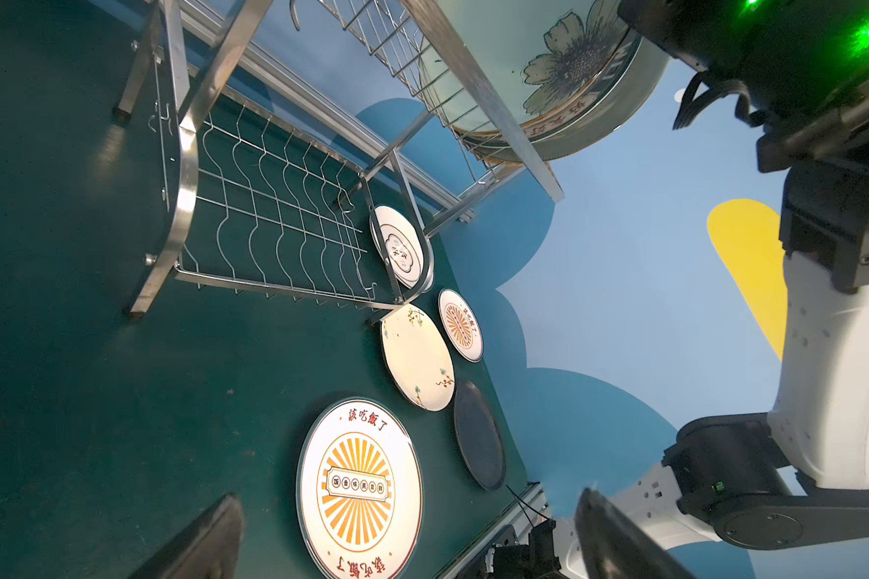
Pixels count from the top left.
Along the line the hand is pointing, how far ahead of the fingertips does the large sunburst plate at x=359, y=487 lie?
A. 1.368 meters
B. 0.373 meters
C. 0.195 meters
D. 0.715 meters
C
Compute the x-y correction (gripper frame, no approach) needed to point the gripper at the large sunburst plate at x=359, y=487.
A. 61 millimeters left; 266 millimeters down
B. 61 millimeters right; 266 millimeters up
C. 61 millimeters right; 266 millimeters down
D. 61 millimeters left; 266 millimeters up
A
